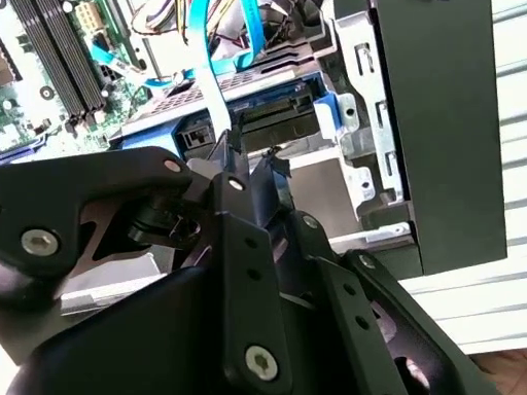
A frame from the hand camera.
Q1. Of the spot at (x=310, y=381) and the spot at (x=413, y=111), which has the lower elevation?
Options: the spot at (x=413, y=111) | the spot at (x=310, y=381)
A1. the spot at (x=413, y=111)

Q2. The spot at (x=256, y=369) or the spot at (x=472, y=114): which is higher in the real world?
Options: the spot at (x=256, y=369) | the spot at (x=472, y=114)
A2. the spot at (x=256, y=369)

